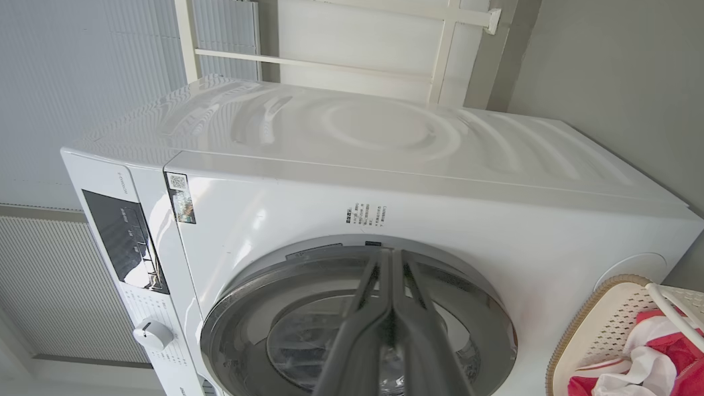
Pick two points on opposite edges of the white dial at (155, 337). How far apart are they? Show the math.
Real size ≈ 5.7 cm
Edges: (140, 322), (165, 347)
Apparent size = √((165 − 140)² + (347 − 322)²) = 35 px
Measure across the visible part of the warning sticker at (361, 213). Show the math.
Real size ≈ 5.0 cm
Edges: (345, 212), (385, 216)
Apparent size = √((385 − 345)² + (216 − 212)²) = 40 px
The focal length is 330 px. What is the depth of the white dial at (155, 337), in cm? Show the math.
Depth = focal length × real size / apparent size = 330 × 5.7 / 35 = 53.7 cm
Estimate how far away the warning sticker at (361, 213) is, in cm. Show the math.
Depth = focal length × real size / apparent size = 330 × 5.0 / 40 = 41.2 cm
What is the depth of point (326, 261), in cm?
39.9
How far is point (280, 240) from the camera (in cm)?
43.3
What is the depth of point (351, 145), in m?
0.493
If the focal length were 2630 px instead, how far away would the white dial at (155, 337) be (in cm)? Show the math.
Depth = focal length × real size / apparent size = 2630 × 5.7 / 35 = 428.3 cm
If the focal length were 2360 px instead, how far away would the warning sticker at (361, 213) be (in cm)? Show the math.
Depth = focal length × real size / apparent size = 2360 × 5.0 / 40 = 295.0 cm
